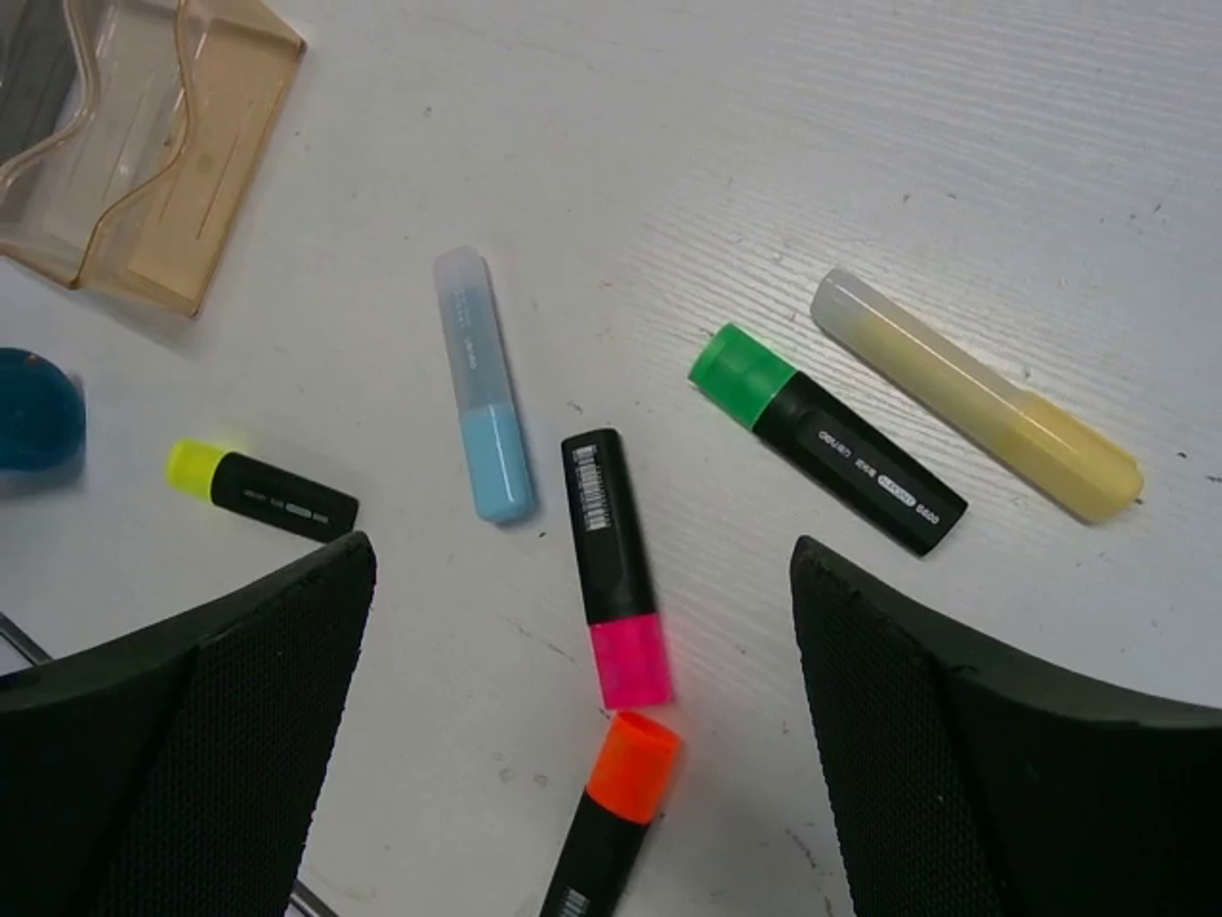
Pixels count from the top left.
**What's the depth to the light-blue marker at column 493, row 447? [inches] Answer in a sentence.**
Measured from the camera, the light-blue marker at column 493, row 447 is 11.9 in away.

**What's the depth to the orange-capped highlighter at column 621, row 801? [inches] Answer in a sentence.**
Measured from the camera, the orange-capped highlighter at column 621, row 801 is 10.7 in away.

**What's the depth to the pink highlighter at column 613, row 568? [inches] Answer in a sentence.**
Measured from the camera, the pink highlighter at column 613, row 568 is 11.1 in away.

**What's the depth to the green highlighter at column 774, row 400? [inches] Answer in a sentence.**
Measured from the camera, the green highlighter at column 774, row 400 is 10.4 in away.

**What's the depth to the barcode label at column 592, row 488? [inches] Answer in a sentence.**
Measured from the camera, the barcode label at column 592, row 488 is 11.4 in away.

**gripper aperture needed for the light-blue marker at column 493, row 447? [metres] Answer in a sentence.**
In reality, the light-blue marker at column 493, row 447 is 0.022 m wide.

